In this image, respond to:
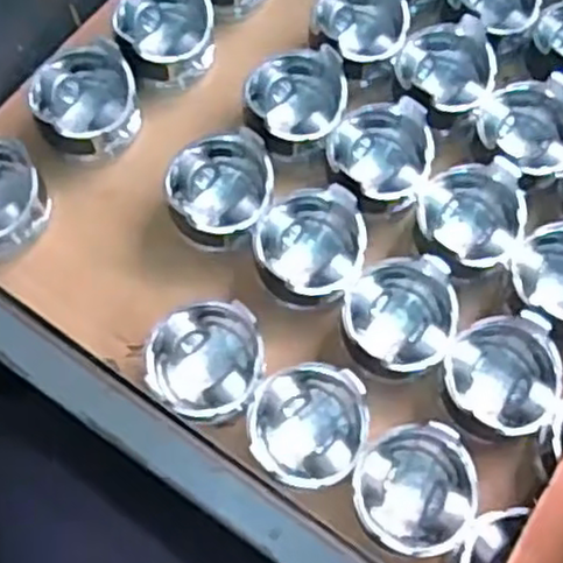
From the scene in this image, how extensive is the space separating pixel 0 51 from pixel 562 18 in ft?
1.656

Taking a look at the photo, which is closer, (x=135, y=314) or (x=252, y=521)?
(x=252, y=521)

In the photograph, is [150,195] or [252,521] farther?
[150,195]

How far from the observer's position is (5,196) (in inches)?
27.13

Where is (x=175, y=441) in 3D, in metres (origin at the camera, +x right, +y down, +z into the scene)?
(-0.043, 0.065, 0.344)

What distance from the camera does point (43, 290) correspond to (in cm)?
67.7

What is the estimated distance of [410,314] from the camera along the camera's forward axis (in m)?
0.654

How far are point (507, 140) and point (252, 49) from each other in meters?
0.252

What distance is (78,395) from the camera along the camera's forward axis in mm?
346

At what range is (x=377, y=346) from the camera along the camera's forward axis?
2.115 feet

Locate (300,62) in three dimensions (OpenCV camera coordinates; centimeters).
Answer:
(1.6, -19.1, 70.3)

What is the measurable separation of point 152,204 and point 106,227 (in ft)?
0.139

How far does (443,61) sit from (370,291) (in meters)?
0.234

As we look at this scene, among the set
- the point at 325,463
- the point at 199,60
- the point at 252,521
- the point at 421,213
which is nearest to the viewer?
the point at 252,521

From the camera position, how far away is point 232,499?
33.5cm

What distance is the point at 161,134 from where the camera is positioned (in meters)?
0.722

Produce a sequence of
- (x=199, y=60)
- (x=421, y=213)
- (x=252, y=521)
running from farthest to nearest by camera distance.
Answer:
(x=199, y=60) > (x=421, y=213) > (x=252, y=521)

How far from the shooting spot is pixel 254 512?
333 millimetres

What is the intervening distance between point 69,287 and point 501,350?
1.160 feet

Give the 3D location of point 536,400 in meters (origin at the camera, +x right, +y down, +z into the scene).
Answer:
(0.191, 0.089, 0.609)

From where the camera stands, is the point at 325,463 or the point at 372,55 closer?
the point at 325,463

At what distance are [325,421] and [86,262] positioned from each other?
0.782ft

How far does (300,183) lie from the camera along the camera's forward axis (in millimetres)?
705
